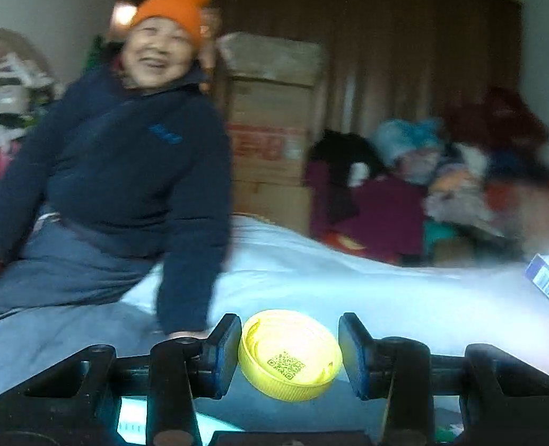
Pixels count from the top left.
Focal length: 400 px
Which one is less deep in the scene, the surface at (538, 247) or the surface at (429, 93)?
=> the surface at (538, 247)
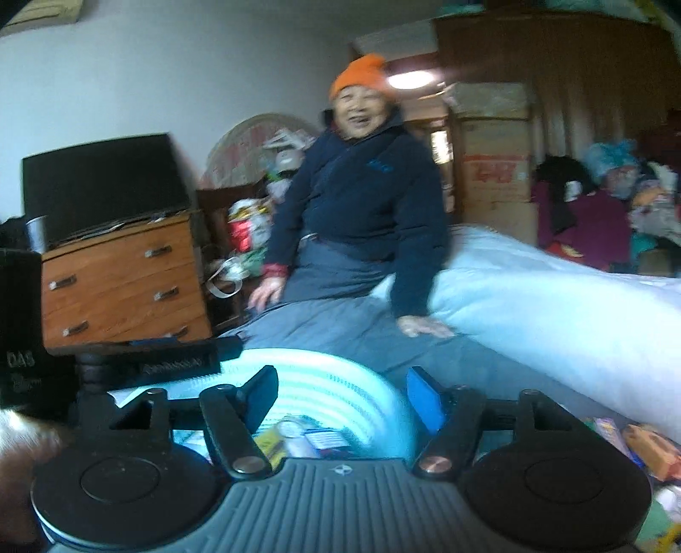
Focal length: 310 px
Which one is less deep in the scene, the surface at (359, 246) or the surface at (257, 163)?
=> the surface at (359, 246)
